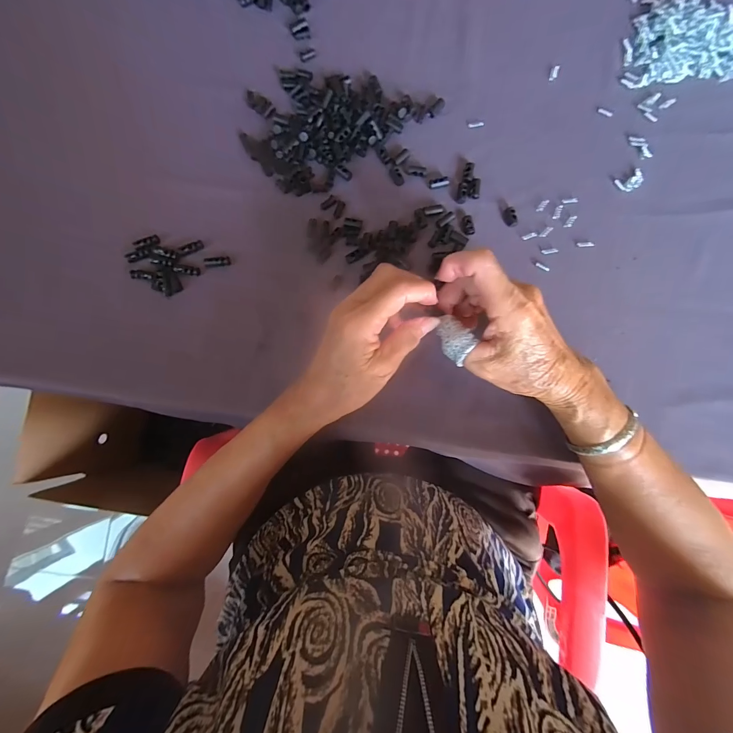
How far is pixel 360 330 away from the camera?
234 millimetres

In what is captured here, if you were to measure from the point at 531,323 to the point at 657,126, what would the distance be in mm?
296

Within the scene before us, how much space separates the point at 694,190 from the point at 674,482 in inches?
11.30

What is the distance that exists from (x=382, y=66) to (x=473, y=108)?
10.8cm

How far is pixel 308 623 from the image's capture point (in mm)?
227

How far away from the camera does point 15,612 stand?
4.138ft

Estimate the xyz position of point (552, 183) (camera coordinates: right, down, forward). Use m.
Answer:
(0.188, -0.186, 0.339)

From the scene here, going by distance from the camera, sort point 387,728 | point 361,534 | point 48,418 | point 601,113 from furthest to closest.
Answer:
point 48,418 > point 601,113 > point 361,534 > point 387,728

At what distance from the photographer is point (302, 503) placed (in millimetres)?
369

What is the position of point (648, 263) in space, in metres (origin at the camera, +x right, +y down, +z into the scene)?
(0.275, -0.100, 0.325)

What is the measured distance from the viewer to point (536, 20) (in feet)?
1.16

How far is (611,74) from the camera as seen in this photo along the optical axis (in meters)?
0.34

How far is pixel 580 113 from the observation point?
13.49 inches

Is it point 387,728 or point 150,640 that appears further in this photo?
point 150,640

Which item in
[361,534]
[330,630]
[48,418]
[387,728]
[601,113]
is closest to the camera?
[387,728]

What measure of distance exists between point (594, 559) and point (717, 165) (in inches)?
16.08

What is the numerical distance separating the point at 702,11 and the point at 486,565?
585 mm

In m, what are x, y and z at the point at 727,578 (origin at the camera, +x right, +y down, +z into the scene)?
(0.261, 0.153, 0.242)

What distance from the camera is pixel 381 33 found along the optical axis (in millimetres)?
363

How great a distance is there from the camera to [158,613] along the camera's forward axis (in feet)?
0.83

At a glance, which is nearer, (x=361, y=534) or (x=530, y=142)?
(x=361, y=534)

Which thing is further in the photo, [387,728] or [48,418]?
[48,418]

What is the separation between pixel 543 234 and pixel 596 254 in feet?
0.18
